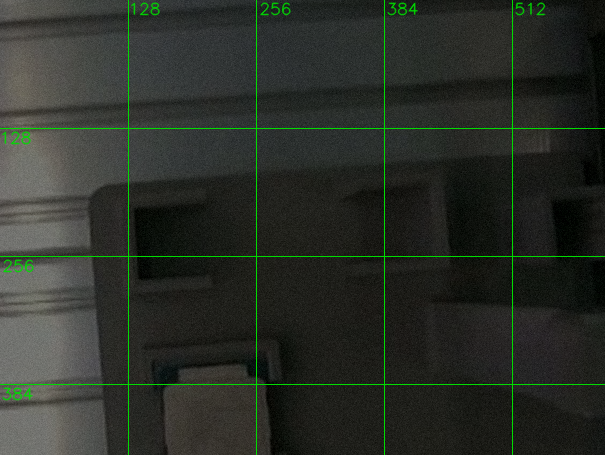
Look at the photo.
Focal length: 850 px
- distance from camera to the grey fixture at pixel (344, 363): 0.37 m
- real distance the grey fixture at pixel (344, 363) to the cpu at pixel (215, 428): 0.06 m
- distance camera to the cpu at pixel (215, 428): 0.34 m
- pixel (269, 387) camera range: 0.36 m
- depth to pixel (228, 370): 0.35 m
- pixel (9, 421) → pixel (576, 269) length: 0.26 m
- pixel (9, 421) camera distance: 0.35 m
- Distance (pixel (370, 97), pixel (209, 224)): 0.09 m
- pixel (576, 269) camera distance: 0.39 m
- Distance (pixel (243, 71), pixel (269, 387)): 0.14 m
